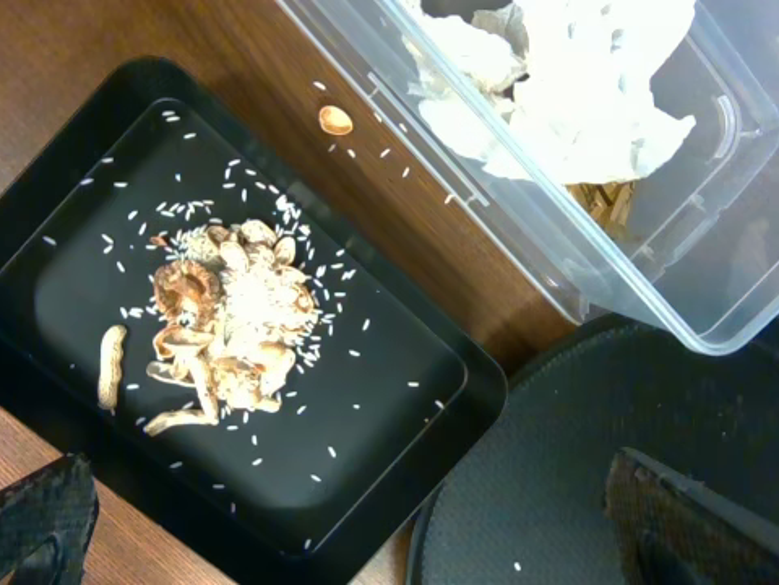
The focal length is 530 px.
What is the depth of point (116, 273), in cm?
30.0
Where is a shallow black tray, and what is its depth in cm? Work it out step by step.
Location: (20, 299)
Opposite edges: (18, 177), (400, 525)
Apparent size = sqrt((400 - 18)^2 + (525 - 177)^2) = 517 px
Real size: about 27.4 cm
Depth = focal length * real size / apparent size = 530 * 27.4 / 517 = 28.1 cm
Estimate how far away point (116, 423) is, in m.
0.308
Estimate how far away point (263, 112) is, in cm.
30.4
